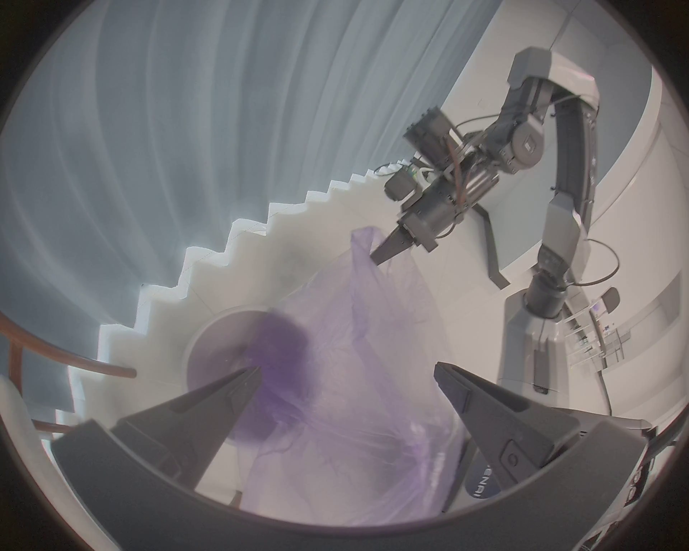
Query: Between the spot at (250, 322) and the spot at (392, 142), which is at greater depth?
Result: The spot at (392, 142)
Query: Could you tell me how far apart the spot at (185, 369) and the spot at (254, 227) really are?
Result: 24.1 inches
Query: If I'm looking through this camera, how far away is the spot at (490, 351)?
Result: 29.1 inches
